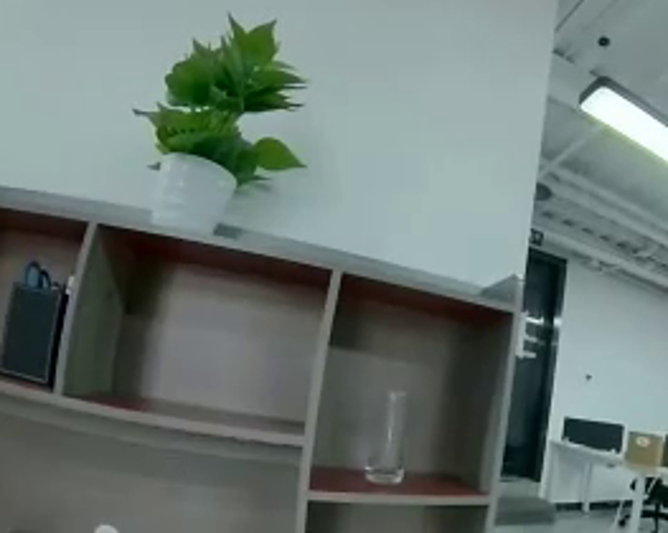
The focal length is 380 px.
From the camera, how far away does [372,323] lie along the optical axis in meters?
0.606

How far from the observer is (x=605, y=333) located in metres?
3.208

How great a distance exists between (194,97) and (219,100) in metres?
0.035

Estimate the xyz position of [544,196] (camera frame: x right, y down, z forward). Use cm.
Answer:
(132.4, -52.0, 229.1)

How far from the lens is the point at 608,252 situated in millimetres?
3094

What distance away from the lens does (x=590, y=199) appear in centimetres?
243.6

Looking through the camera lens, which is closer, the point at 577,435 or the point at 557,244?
the point at 577,435

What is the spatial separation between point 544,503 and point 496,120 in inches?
135.04

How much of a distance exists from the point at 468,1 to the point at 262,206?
2.156ft

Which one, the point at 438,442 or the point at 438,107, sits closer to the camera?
the point at 438,442

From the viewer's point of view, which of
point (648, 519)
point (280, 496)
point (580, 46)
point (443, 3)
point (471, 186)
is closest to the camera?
point (280, 496)

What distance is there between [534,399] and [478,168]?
3.282 meters

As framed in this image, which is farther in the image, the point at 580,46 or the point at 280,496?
the point at 580,46

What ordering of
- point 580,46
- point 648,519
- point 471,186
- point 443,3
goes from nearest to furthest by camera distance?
point 471,186
point 443,3
point 580,46
point 648,519

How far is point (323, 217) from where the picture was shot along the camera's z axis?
0.652 m

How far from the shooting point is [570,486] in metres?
2.805

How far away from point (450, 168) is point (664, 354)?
4343 millimetres

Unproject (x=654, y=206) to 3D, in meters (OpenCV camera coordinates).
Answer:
(2.408, -0.622, 2.343)

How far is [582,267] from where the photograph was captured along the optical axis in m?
3.402

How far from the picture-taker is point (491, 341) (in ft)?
1.766

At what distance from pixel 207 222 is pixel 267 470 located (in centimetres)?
35.4

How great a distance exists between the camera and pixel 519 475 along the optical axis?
298.6 centimetres

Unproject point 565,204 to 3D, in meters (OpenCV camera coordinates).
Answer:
(1.907, -0.629, 2.933)
